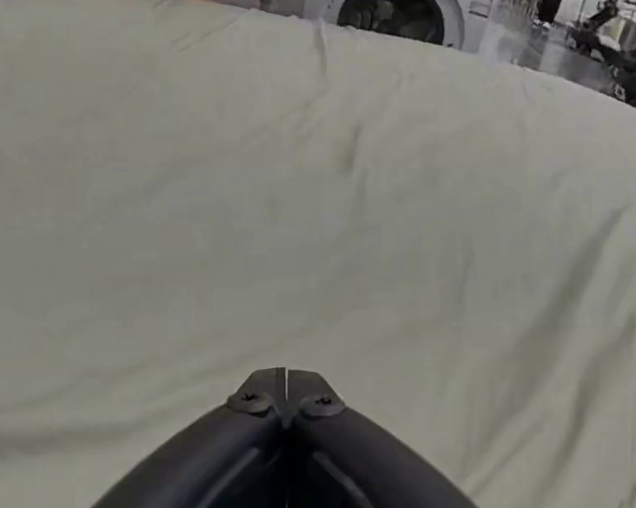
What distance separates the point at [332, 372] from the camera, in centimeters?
The camera is 24.6 centimeters from the point at [332, 372].

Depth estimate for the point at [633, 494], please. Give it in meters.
The point at [633, 494] sits about 0.206 meters away.

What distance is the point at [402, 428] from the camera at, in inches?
Around 9.0 inches.

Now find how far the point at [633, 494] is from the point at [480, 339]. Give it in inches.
Straight line: 5.4 inches.

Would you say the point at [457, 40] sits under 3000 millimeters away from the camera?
yes

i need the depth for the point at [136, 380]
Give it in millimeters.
About 215 millimeters.

